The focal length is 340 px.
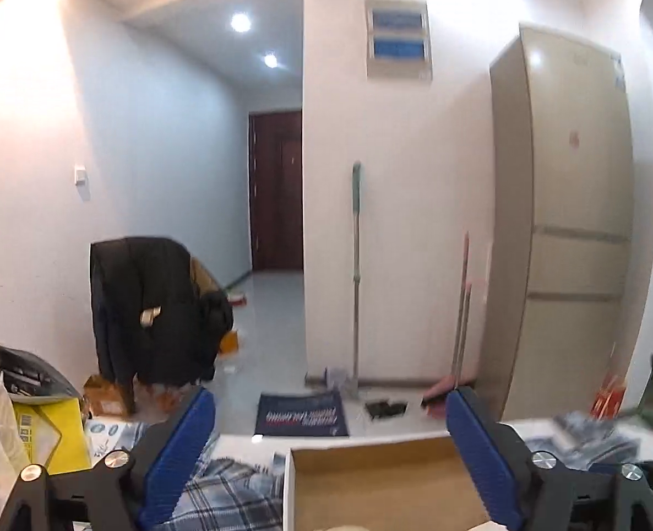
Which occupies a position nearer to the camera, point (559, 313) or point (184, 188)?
point (559, 313)

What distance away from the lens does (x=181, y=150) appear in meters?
2.65

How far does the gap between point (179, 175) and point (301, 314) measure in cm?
163.2

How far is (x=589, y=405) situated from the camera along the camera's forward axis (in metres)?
1.14

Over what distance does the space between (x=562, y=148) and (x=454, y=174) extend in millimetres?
594

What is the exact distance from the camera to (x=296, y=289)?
370.4 centimetres

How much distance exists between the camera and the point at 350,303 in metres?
1.69

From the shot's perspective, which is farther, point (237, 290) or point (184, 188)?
point (237, 290)

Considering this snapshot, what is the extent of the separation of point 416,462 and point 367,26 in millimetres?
1814

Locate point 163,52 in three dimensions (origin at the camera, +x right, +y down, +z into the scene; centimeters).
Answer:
(-130.6, -176.1, 210.8)

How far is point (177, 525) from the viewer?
0.735ft

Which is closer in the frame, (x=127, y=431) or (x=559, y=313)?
(x=127, y=431)

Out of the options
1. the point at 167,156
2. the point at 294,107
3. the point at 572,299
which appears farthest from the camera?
the point at 294,107

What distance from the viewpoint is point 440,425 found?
1408 mm

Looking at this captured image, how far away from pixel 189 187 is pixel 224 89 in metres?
1.41

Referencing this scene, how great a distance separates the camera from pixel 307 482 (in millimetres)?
310

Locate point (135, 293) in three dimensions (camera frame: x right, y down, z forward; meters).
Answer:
(-0.799, 0.102, 1.250)

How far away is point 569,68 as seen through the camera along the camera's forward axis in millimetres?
880

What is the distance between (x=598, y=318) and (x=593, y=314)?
34mm

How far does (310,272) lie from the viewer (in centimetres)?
168.9

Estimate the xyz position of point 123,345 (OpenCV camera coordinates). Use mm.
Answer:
(-887, 325, 1250)

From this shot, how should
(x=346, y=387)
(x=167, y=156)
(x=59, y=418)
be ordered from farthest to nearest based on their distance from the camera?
(x=167, y=156), (x=346, y=387), (x=59, y=418)

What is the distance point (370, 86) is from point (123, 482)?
1.72 m
